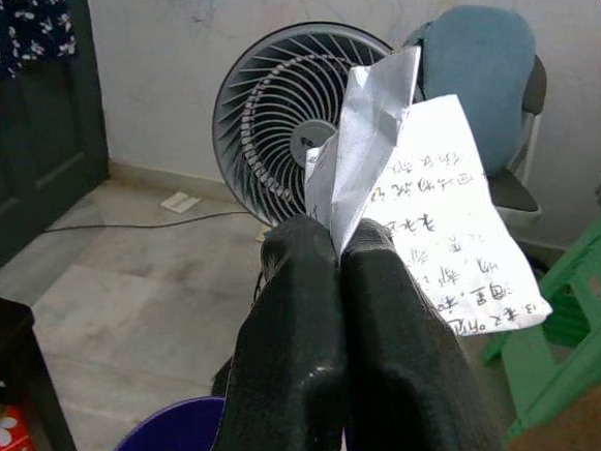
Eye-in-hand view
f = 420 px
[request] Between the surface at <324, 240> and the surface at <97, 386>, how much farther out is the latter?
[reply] 32.8 in more distance.
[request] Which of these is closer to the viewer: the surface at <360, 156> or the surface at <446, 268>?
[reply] The surface at <360, 156> sits closer.
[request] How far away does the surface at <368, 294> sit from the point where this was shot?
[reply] 2.6 in.
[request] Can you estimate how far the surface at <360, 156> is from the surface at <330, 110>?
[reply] Straight line: 15.9 in.
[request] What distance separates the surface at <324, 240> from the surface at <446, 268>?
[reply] Best guess: 2.0 in.
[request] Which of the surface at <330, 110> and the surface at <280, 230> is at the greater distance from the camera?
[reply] the surface at <330, 110>
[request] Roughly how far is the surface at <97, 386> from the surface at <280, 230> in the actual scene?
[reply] That's roughly 39.1 in.
